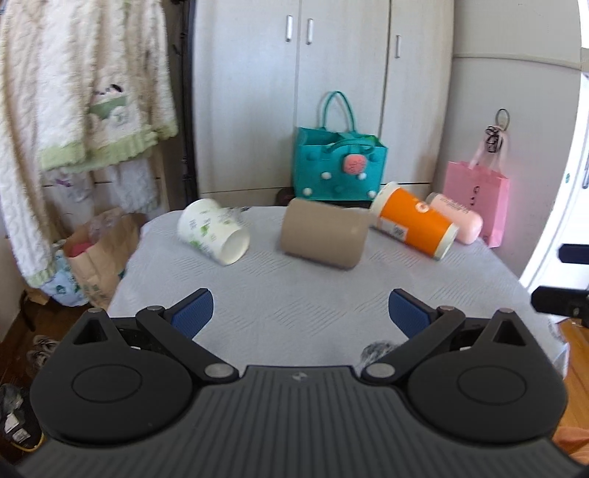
If I'm looking through this camera, how far away is the spot at pixel <437, 191>? Answer in a sentence. -> The depth is 1193 millimetres.
What's the range from the camera to the spot at pixel <86, 275>? Tell me briefly. -> 723 millimetres from the camera.
Which of the spot at pixel <206, 362> or the spot at pixel <483, 159> is the shorter distance from the camera? Answer in a sentence. -> The spot at pixel <206, 362> is nearer.
Please tell me the depth of the spot at pixel <480, 46> as seen from the camera. Answer in a sentence. -> The depth is 761 millimetres.
Estimate the camera's range to the spot at pixel <99, 313>. Tell me briefly. -> Estimated at 78 millimetres.
Based on this photo, what's the distance between the spot at pixel <437, 191> and the spot at pixel <206, 362>? Tell me briefly. -> approx 1345 millimetres
